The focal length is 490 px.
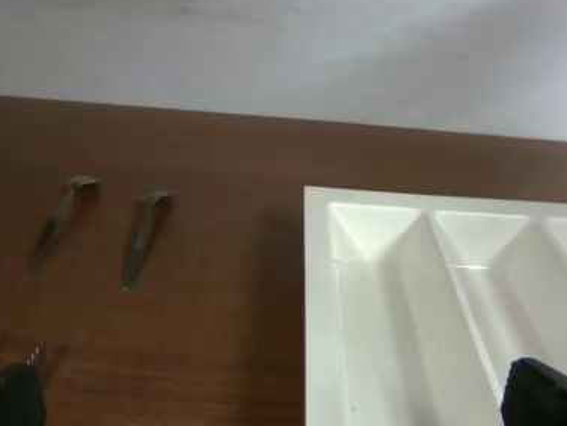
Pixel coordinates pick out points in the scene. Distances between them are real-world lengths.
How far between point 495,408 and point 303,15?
17.98 inches

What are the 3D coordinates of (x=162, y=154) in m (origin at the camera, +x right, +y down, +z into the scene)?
(-0.128, -0.061, 0.514)

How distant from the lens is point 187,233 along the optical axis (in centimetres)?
40.5

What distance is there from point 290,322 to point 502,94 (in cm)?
42.2

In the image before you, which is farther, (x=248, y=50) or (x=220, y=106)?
(x=220, y=106)

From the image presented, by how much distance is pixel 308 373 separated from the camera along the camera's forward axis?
0.768 ft

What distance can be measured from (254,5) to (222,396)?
0.434 metres

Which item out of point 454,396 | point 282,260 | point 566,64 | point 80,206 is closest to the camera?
point 454,396

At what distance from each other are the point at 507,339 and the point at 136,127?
442 millimetres

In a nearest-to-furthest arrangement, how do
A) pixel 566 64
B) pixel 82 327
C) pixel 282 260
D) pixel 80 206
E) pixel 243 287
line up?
pixel 82 327 < pixel 243 287 < pixel 282 260 < pixel 80 206 < pixel 566 64

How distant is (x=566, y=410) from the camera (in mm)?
76

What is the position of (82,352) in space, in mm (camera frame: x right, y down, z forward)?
(-123, 85, 296)

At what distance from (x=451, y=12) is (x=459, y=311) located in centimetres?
39.1

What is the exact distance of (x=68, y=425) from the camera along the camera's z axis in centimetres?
25.6

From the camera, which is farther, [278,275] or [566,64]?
[566,64]

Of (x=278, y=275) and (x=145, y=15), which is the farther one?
(x=145, y=15)

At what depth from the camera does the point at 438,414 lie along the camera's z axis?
0.890 feet

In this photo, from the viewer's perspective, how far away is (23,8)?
0.569m

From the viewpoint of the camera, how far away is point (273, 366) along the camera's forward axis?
0.297 meters

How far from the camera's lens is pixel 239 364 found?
0.970 ft

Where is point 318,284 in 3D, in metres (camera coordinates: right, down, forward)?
(0.020, 0.041, 0.283)

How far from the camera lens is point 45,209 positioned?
0.419 metres

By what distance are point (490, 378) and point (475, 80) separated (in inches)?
16.99
